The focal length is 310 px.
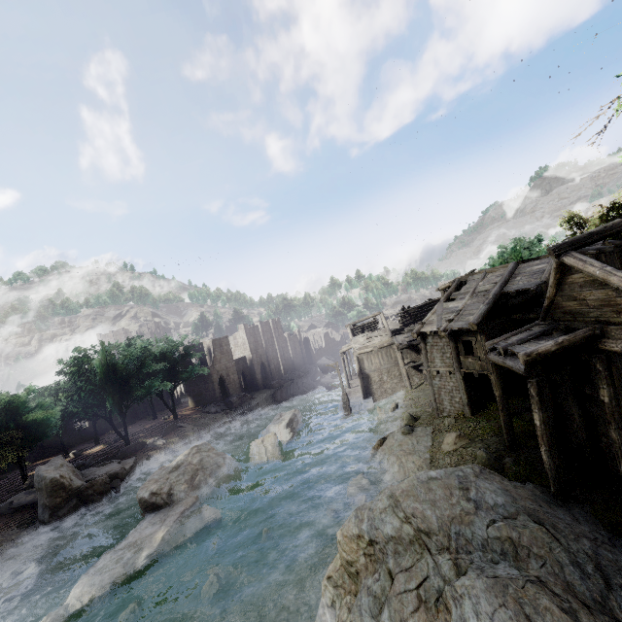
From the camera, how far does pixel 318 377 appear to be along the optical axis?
6219cm

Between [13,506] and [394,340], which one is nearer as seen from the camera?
[13,506]

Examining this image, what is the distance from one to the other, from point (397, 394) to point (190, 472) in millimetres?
22649

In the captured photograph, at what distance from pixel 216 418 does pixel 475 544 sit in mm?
39956

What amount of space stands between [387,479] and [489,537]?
10.5 meters

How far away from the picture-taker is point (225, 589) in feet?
45.2

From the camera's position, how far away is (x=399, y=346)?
34.7 m

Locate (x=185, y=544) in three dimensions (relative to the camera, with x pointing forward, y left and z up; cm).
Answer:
(1736, 703, -1305)

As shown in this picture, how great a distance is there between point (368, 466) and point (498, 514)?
1200cm

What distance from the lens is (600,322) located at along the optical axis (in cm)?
979

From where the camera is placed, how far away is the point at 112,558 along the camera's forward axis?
15984 mm

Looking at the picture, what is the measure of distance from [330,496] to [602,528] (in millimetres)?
13041

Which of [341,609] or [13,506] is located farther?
[13,506]

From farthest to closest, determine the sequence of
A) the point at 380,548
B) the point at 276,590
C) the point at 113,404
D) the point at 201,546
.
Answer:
the point at 113,404 > the point at 201,546 > the point at 276,590 > the point at 380,548

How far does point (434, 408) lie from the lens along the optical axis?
22.5 metres

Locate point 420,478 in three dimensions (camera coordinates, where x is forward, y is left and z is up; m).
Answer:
(10.77, -3.79, -5.81)

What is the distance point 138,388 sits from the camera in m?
34.0

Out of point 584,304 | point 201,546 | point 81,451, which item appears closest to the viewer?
point 584,304

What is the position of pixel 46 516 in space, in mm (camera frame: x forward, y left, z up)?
(21438, 18255, -14169)

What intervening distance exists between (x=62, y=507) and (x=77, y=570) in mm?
6800

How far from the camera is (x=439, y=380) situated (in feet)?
71.6

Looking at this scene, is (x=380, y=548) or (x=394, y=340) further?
(x=394, y=340)

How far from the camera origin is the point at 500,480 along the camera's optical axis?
1052 cm
